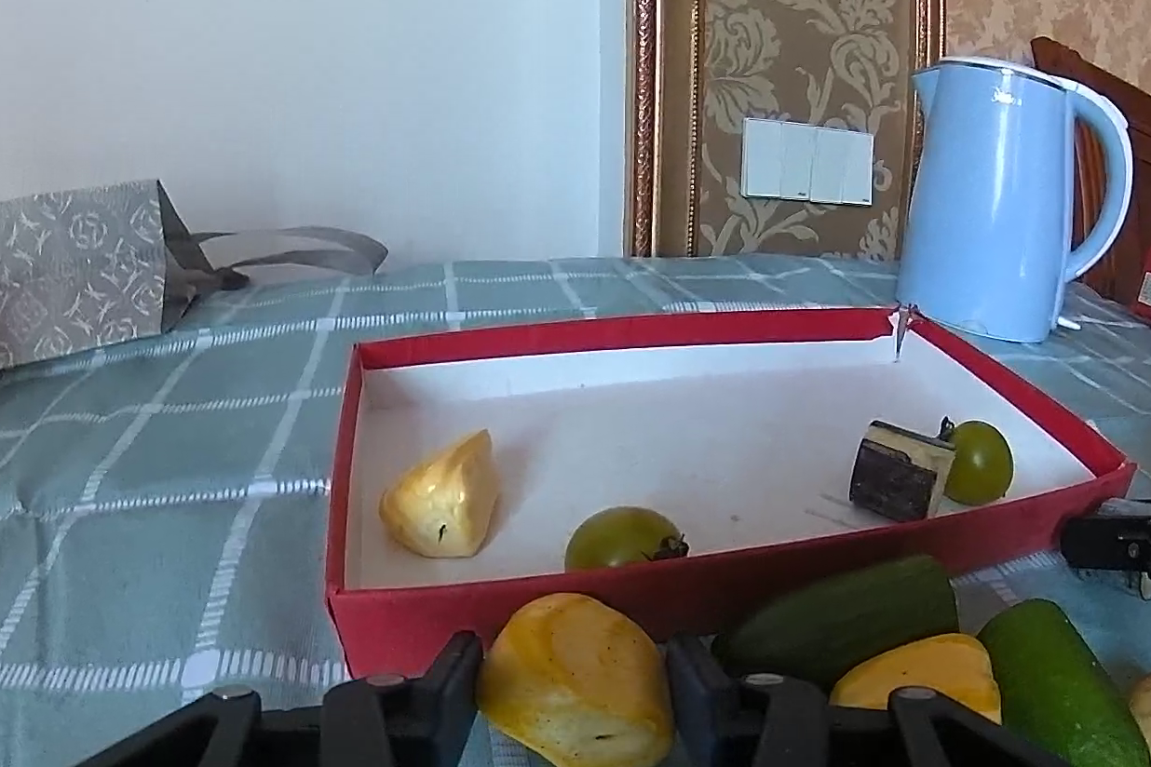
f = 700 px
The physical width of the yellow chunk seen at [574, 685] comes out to 4.1 cm.
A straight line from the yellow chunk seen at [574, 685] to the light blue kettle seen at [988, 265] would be 53.0 cm long.
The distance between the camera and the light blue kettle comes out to 47.6 cm.
